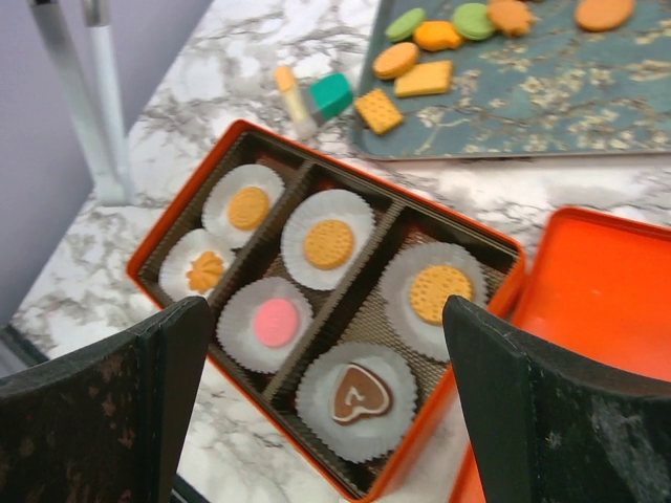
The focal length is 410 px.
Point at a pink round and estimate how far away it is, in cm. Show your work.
Pixel: (278, 322)
Edge pixels: (259, 339), (294, 304)
Apparent span = √((294 − 259)² + (339 − 304)²) = 49 px
Real span ≈ 4.5 cm
Depth = focal length × real span ÷ apparent span = 410 × 4.5 ÷ 49 = 37.7 cm
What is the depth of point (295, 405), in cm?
32.4
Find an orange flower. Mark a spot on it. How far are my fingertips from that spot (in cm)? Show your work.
Where the fingertips would meet: at (322, 308), depth ≈ 14.9 cm
Orange flower: at (207, 270), depth ≈ 42.3 cm
Ahead = object depth − fingertip depth = 42.3 − 14.9 = 27.4 cm
Right of the fingertips ≈ -13.0 cm
Down from the fingertips ≈ -0.3 cm
Straight-line distance = √(ahead² + right² + down²) = √(27.4² + (-13.0)² + (-0.3)²) = 30.3 cm
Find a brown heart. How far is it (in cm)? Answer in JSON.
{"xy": [359, 396], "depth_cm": 31.5}
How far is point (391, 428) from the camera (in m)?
0.305
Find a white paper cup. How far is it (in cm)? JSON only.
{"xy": [221, 200], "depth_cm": 44.8}
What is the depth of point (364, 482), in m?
0.274
